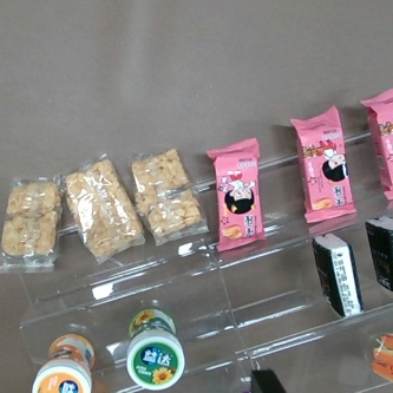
Q1. Is the orange-lidded jar at pixel [61, 389] less than 20 inches from where the fingers end? True or false?
A1. True

Q2. the green gum at pixel [155, 357] less than 15 inches from the end effector fingertips
True or false?
A2. True

